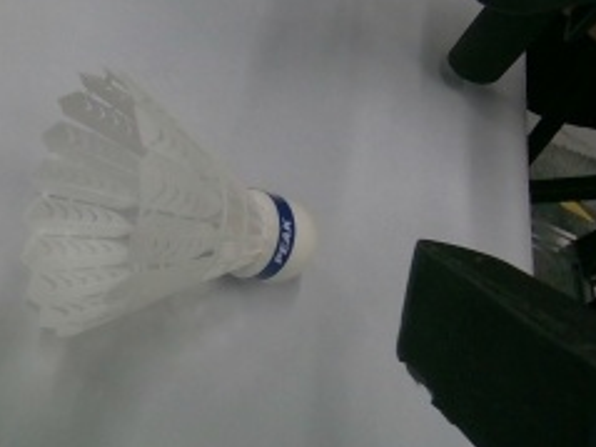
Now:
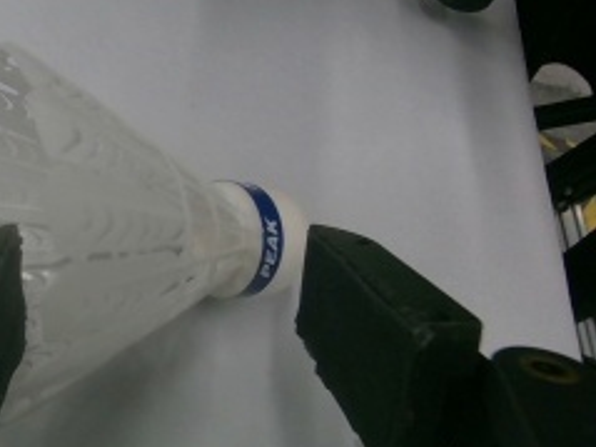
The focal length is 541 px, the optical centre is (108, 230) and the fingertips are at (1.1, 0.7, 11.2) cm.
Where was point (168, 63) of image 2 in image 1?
[222, 96]
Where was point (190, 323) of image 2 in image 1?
[217, 295]
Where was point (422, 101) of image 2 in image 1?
[431, 152]
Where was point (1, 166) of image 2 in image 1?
[88, 159]
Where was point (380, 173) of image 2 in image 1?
[387, 204]
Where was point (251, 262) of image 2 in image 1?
[268, 250]
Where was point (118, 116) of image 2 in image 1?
[179, 132]
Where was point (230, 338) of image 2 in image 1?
[248, 311]
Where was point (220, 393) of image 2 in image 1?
[236, 350]
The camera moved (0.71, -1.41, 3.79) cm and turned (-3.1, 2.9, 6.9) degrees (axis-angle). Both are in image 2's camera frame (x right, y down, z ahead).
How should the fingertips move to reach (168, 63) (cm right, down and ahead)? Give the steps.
Same point in image 1: (222, 96)
Lens distortion: small
With the camera's turn undone = (222, 96) rotated by (3.1, -2.9, -6.9) degrees = (177, 55)
Parallax in x = 177 - 168 = 9 px, too small to triangulate
Depth: about 16.5 cm
Right of the camera = (x - centre x) * depth / focal length = (168 - 108) * 16.5 / 541 = 1.8 cm
Down from the camera = (y - centre y) * depth / focal length = (63 - 230) * 16.5 / 541 = -5.1 cm
Offset = (right, down, depth) - fingertips = (1.8, -5.1, 16.5) - (1.1, 0.7, 11.2) = (0.7, -5.8, 5.3) cm
Between the fingers? no
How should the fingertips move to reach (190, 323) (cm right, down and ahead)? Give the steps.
Same point in image 1: (217, 295)
Lens distortion: small
With the camera's turn undone = (217, 295) rotated by (3.1, -2.9, -6.9) degrees = (194, 253)
Parallax in y = 253 - 323 = -70 px
Pixels from centre = 253 - 230 = 23 px
Depth = (focal length * move down - pixels from centre * move ahead) / parallax = (541 * (-1.41) - 23 * 3.79) / (-70) = (-762.81 - 87.17) / (-70) = -849.98 / (-70) = 12.1 cm
Right of the camera = (x - centre x) * depth / focal length = (190 - 108) * 12.1 / 541 = 1.8 cm
Down from the camera = (y - centre y) * depth / focal length = (323 - 230) * 12.1 / 541 = 2.1 cm
Offset = (right, down, depth) - fingertips = (1.8, 2.1, 12.1) - (1.1, 0.7, 11.2) = (0.7, 1.4, 0.9) cm
Between the fingers? maybe
